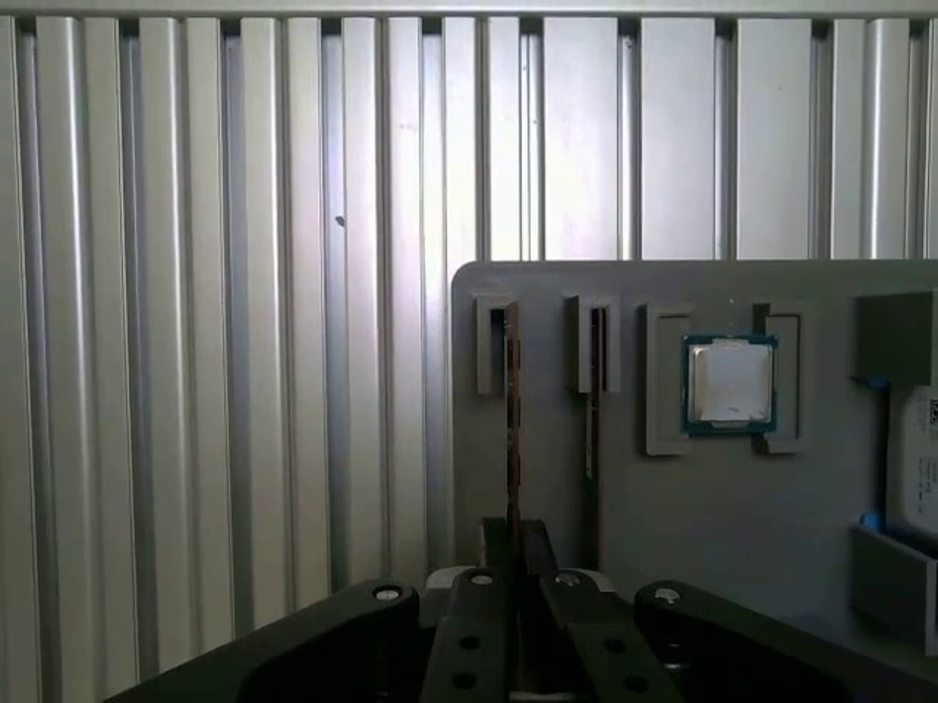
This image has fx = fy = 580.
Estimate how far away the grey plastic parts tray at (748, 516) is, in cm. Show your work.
True span ~ 16.9 cm
Edges: (455, 470), (880, 470)
Span in the image = 880 - 455 = 425 px
Distance from the camera = focal length * true span / span in the image = 580 * 16.9 / 425 = 23.1 cm
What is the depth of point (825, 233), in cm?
23.2
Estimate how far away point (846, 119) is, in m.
0.23
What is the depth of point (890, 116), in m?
0.23
